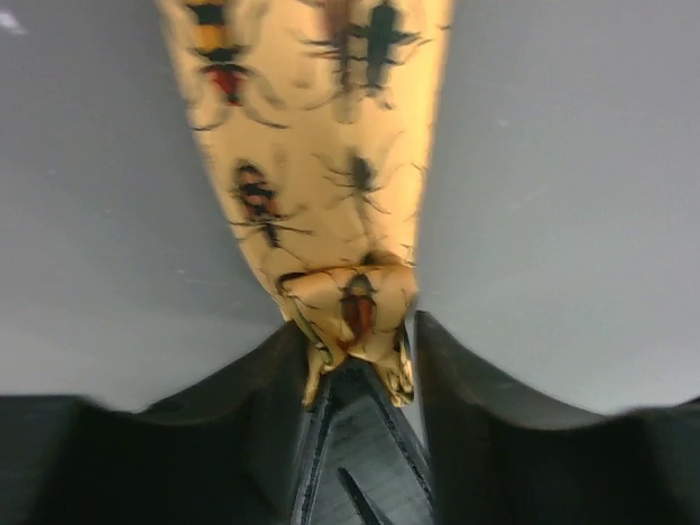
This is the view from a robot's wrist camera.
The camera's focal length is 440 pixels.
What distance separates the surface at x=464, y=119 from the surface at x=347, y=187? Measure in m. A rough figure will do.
From the surface at x=464, y=119 to the surface at x=347, y=187 it is 0.03 m.

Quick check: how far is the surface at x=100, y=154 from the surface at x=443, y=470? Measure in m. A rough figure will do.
The vector from the surface at x=100, y=154 to the surface at x=443, y=470 has a length of 0.10 m.

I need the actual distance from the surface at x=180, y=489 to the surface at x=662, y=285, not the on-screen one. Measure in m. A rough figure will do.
The Euclidean distance from the surface at x=180, y=489 to the surface at x=662, y=285 measures 0.17 m.

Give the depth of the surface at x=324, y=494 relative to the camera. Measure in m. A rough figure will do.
The surface at x=324, y=494 sits 0.14 m from the camera.

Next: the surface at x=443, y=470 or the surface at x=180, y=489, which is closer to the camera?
When the surface at x=443, y=470 and the surface at x=180, y=489 are compared by distance to the camera, the closer is the surface at x=180, y=489.

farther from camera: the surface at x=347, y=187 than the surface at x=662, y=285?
no

